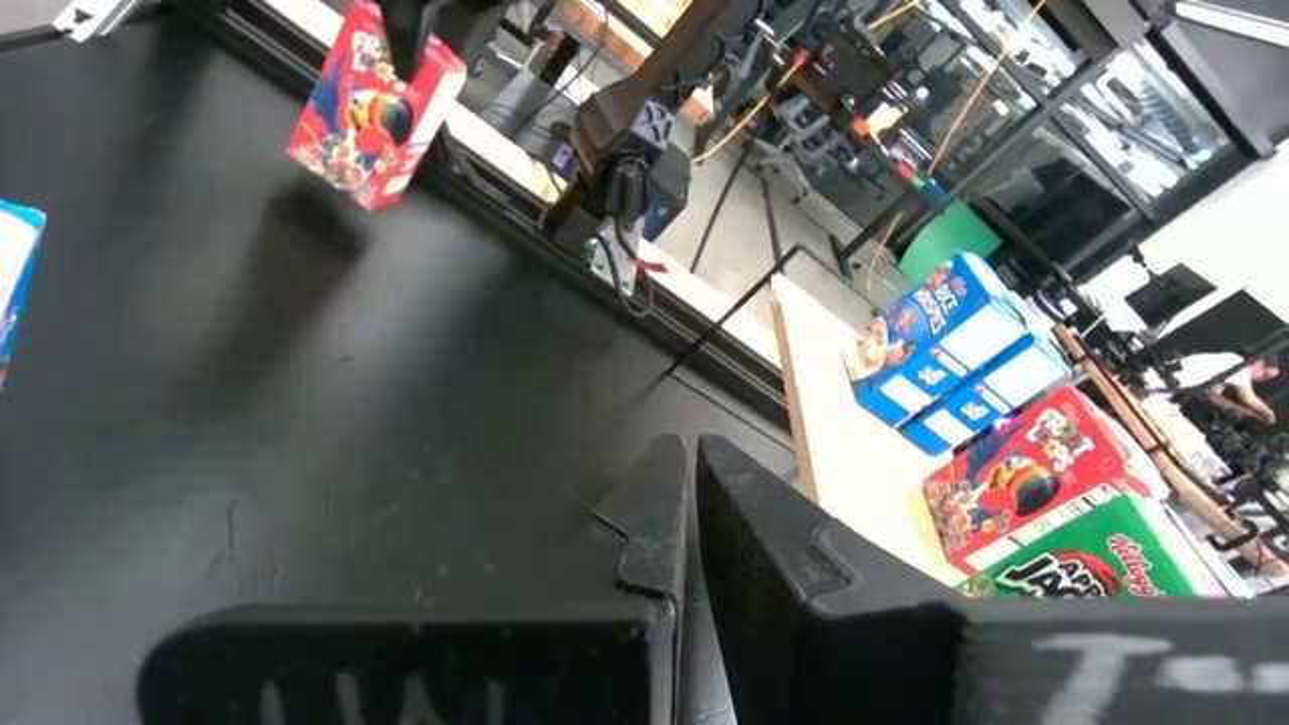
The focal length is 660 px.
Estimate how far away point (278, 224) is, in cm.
45.2
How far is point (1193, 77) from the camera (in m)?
3.884
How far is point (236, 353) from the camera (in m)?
0.368
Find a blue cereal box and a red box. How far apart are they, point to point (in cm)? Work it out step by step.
Blue cereal box: at (951, 323), depth ≈ 46.0 cm
Red box: at (373, 117), depth ≈ 45.3 cm
Difference in the image plane ≈ 42.9 cm
Depth difference = 46.0 - 45.3 = 0.7 cm
Total distance = √(difference in the image plane² + depth difference²) = √(42.9² + 0.7²) = 42.9 cm
